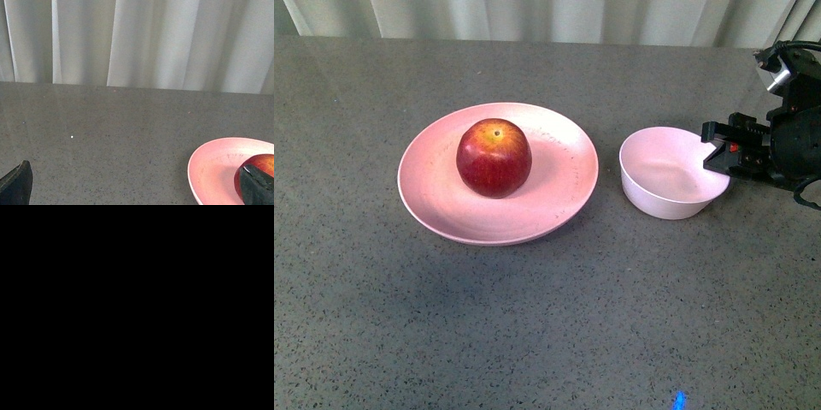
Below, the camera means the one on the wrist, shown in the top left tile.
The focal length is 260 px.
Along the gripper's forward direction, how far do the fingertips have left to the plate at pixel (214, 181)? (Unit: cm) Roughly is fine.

~23 centimeters.

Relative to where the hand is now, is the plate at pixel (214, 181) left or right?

Right.

